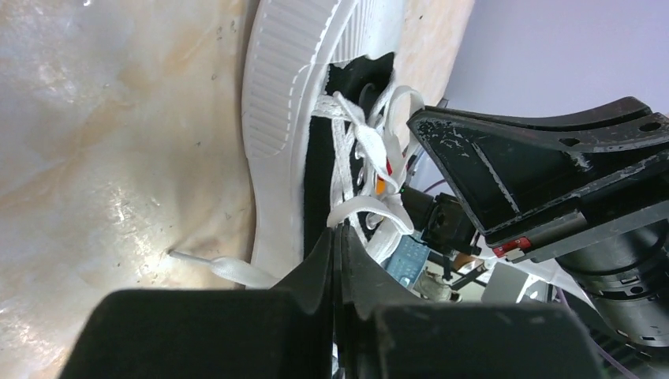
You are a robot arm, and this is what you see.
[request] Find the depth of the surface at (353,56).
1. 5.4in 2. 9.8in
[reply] 1.
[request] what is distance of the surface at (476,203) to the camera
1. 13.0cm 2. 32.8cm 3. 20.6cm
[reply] 3.
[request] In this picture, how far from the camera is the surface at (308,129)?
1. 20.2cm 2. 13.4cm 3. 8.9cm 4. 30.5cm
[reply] 2.
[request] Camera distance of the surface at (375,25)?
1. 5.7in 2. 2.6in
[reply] 1.
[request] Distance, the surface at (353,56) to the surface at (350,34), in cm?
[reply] 1.0cm
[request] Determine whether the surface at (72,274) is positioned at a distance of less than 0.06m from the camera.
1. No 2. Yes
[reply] 1.
